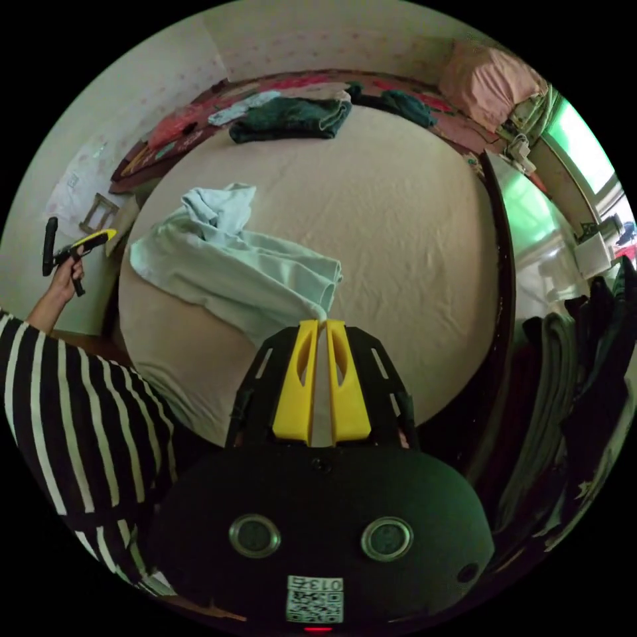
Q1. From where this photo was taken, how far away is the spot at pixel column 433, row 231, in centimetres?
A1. about 24.6 centimetres

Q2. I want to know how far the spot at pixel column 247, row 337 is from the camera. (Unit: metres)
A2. about 0.250 metres

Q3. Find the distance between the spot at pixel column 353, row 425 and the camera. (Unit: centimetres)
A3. about 6.1 centimetres

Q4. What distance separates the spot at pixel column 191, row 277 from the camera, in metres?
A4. about 0.256 metres

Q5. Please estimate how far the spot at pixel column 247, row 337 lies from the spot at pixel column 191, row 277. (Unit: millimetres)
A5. about 143 millimetres

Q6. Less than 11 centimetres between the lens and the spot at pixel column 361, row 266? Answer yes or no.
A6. no

